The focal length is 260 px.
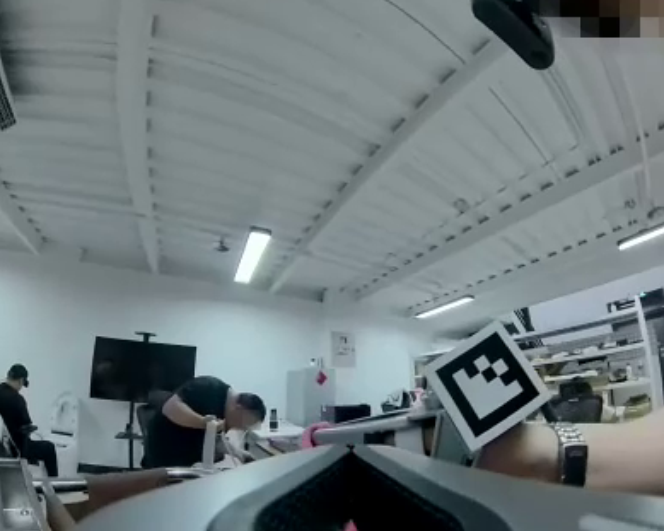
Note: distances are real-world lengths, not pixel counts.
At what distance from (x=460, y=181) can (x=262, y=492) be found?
297.6 centimetres

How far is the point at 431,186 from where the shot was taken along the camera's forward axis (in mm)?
2613

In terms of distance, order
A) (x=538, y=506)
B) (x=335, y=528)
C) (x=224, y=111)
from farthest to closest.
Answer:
(x=224, y=111), (x=335, y=528), (x=538, y=506)

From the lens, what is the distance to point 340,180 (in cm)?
265.6

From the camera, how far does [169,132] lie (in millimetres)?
2018

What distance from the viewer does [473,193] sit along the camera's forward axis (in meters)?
2.649

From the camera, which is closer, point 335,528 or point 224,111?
point 335,528

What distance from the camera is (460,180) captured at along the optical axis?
2510 millimetres

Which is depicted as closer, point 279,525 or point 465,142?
point 279,525

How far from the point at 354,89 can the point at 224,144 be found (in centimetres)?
118.9

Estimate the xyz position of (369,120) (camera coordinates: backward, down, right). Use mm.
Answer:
(-2101, -1239, 300)

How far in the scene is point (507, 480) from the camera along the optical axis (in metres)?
0.049

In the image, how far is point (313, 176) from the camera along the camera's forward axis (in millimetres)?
2603

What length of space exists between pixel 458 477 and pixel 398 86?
7.713 feet

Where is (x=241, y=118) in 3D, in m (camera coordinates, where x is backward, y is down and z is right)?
(-2.029, -1.234, -0.747)

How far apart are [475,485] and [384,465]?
0.104 ft

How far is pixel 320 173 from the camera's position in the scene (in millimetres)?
2578

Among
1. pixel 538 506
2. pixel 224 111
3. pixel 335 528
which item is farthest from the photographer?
pixel 224 111

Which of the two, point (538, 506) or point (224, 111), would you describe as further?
point (224, 111)

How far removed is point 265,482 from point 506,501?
0.230ft

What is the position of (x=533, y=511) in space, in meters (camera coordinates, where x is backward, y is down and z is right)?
(-0.035, 0.059, 0.051)

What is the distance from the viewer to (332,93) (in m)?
1.900

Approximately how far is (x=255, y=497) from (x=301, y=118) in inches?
95.03
